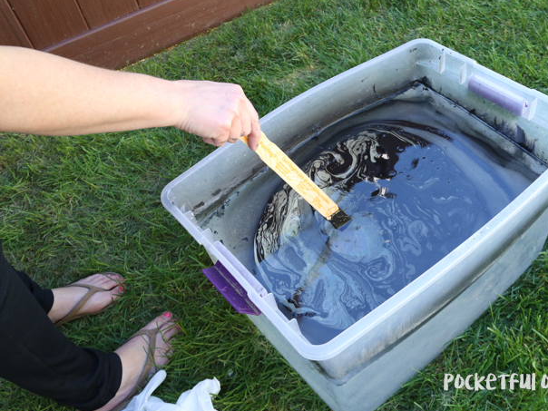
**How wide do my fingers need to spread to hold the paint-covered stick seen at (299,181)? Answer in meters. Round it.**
0.03 meters wide.

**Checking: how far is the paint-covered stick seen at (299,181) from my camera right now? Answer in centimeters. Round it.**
The camera is 99 centimeters from the paint-covered stick seen at (299,181).

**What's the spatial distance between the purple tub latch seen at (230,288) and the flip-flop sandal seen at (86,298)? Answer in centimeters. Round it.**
~38 centimeters

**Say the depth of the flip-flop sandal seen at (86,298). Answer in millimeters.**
That's 1125 millimeters.

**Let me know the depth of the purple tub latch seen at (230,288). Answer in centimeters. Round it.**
Looks like 89 centimeters.

